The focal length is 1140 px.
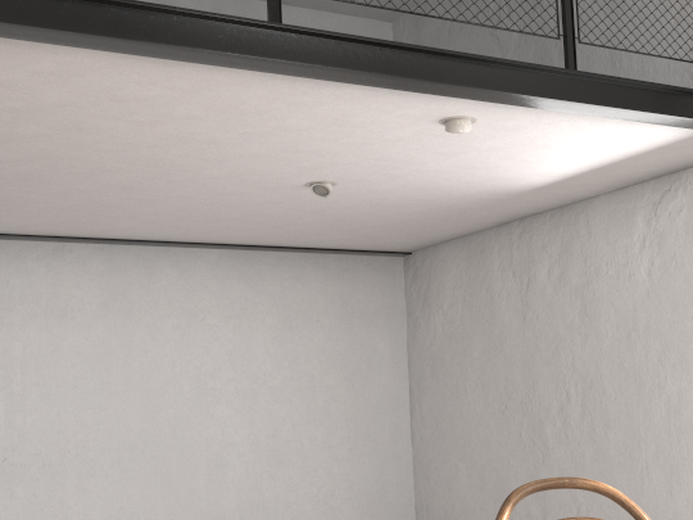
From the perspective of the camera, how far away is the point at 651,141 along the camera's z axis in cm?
590

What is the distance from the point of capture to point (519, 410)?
7.93 metres

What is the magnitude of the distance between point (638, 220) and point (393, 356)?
2.91 metres

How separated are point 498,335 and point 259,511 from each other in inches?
87.7

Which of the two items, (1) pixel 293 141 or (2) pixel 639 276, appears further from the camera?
(2) pixel 639 276

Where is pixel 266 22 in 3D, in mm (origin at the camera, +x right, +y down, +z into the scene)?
(-299, -895, 4408)

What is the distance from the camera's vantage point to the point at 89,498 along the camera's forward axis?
7.95 m

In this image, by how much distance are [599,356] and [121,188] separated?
10.3ft

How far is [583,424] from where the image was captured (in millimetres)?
7305

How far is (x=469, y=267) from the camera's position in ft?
28.1

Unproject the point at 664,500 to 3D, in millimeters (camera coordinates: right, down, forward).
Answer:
(1895, 1431, 6614)

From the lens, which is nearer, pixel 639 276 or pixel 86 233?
pixel 639 276

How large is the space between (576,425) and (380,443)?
2.15m

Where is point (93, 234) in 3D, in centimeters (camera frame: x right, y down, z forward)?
(-173, -17, 796)

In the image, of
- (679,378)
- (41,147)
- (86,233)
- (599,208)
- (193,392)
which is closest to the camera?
(41,147)

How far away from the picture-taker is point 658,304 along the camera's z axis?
6734 mm

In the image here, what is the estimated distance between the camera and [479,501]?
8322 mm

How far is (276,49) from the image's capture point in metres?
4.46

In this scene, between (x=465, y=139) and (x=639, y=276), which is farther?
(x=639, y=276)

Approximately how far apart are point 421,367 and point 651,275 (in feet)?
8.97

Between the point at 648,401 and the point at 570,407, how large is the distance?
2.49ft

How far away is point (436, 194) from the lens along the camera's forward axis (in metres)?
7.04

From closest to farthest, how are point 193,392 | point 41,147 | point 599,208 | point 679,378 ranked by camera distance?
point 41,147 → point 679,378 → point 599,208 → point 193,392
